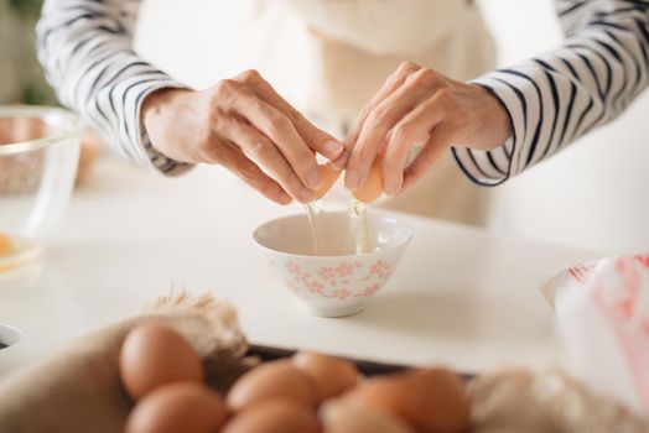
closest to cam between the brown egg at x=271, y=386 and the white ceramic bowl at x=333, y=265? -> brown egg
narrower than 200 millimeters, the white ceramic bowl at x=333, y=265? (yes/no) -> Yes.
